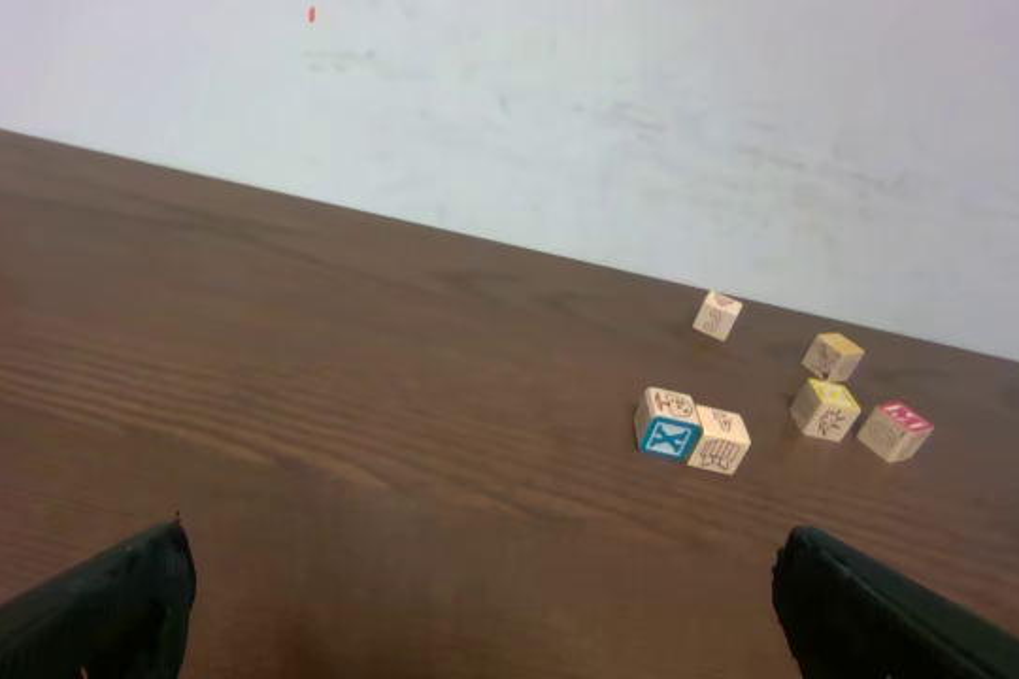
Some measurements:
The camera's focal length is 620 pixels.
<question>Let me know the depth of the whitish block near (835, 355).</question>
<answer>Approximately 50.4 centimeters.</answer>
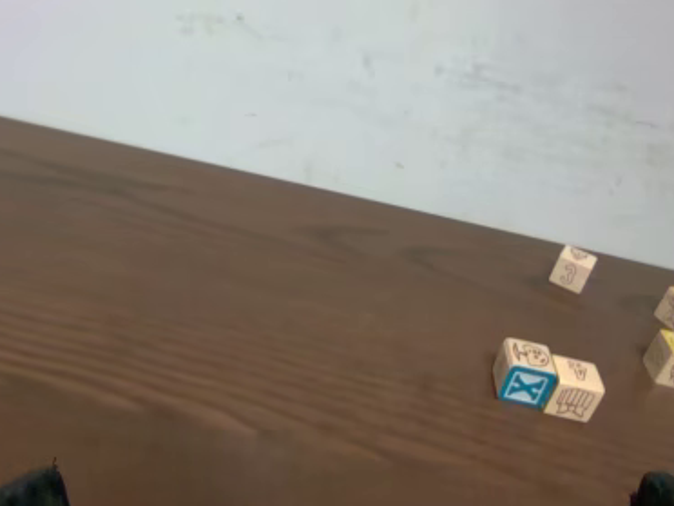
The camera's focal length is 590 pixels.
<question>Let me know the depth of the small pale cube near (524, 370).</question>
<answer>Approximately 37.4 centimeters.</answer>
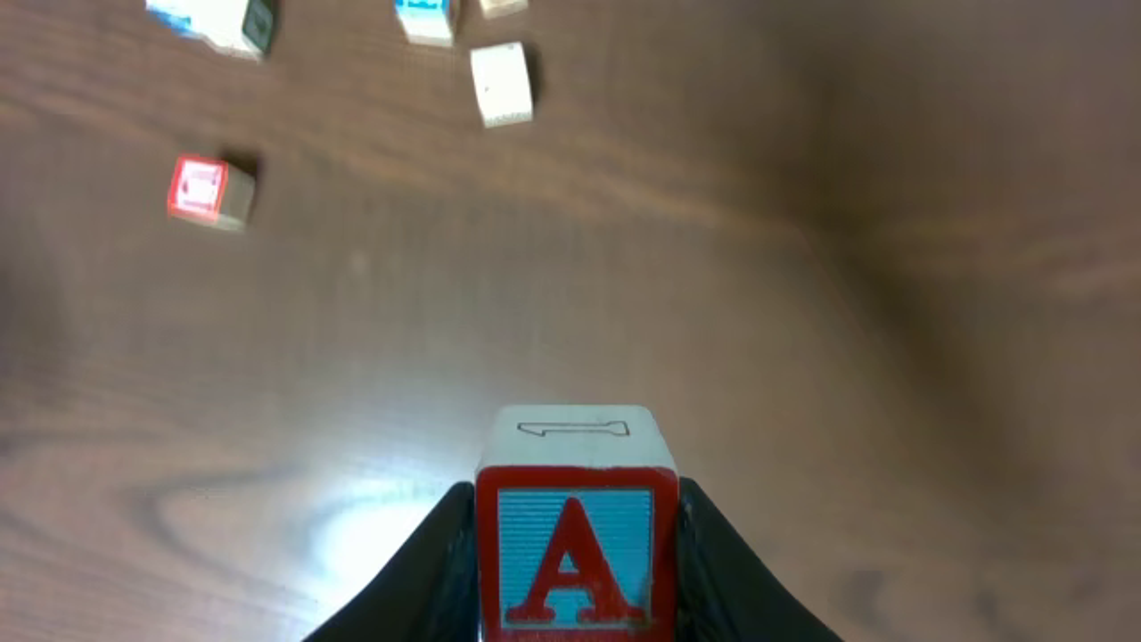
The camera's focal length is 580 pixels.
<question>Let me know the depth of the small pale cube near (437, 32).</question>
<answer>Approximately 35.6 centimeters.</answer>
